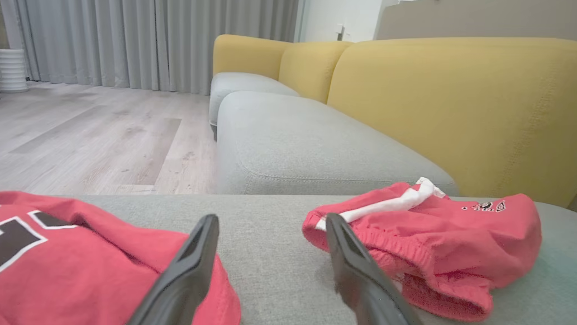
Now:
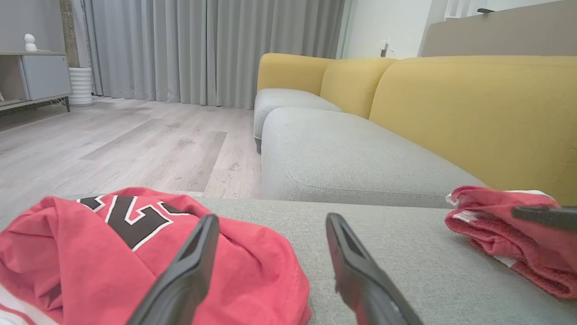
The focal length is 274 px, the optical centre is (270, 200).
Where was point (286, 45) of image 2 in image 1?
[242, 26]
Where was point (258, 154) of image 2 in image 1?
[214, 141]
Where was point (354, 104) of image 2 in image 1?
[312, 89]
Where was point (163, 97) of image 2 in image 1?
[110, 82]
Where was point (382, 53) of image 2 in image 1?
[338, 36]
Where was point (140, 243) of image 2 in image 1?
out of view
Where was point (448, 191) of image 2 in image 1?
[406, 176]
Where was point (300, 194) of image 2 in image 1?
[252, 185]
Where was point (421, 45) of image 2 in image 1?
[377, 28]
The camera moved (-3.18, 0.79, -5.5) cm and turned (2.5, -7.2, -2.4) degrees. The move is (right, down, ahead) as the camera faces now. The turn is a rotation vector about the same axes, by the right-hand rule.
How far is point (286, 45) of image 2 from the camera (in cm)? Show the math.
Match in image 1: (242, 26)
Lens distortion: small
Without the rotation = (242, 26) rotated by (-2.5, 7.2, 2.4) degrees = (284, 43)
Disparity in x = 284 - 286 = -2 px, too small to triangulate
Depth by eye ≈ 323.1 cm
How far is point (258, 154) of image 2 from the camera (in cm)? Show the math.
Match in image 1: (214, 141)
Lens distortion: small
Without the rotation = (214, 141) rotated by (-2.5, 7.2, 2.4) degrees = (252, 153)
Disparity in x = 252 - 258 = -6 px, too small to triangulate
Depth by eye ≈ 184.9 cm
